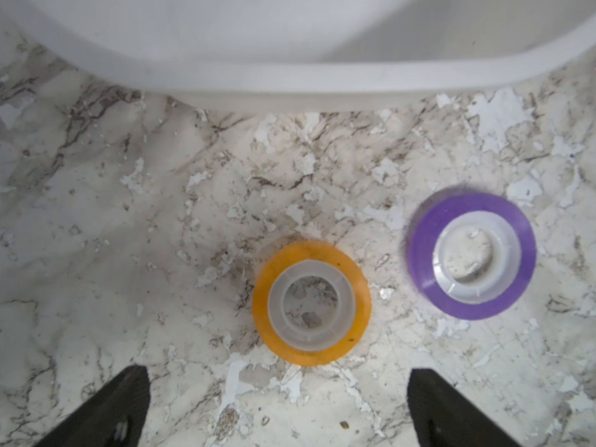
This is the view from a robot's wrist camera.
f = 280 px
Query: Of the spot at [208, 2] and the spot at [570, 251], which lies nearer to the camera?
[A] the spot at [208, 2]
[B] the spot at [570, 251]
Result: A
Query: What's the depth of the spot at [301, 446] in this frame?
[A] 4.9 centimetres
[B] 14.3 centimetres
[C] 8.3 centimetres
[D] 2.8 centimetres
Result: B
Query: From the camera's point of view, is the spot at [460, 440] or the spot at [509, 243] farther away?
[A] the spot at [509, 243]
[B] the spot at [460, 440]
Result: A
